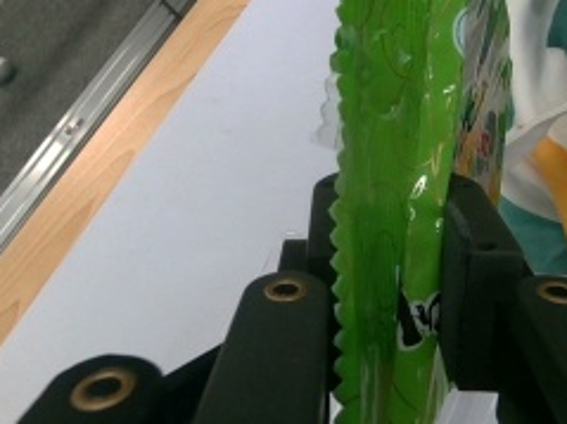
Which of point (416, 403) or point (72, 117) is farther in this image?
point (72, 117)

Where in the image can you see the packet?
[413, 86]

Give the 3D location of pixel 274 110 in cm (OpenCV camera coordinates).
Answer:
(-0.6, -7.9, 40.6)

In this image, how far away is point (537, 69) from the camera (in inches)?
11.41

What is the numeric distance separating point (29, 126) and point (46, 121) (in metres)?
0.040

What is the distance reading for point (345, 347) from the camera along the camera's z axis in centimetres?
7.7

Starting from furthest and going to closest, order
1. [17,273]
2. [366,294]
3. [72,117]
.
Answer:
[72,117], [17,273], [366,294]

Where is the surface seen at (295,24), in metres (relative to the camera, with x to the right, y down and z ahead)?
(0.011, -0.155, 0.433)

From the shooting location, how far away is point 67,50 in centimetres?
138.2

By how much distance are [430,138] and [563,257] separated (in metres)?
0.258

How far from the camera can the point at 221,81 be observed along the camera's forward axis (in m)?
0.427

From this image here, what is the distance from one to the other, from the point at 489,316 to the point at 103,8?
4.998 ft

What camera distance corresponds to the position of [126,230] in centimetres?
39.4

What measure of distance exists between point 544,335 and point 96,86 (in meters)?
1.380

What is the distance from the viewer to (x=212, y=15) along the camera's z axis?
1.565ft

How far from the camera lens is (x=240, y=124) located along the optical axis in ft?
1.336

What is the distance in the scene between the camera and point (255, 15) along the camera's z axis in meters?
0.447

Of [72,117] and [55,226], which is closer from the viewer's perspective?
[55,226]
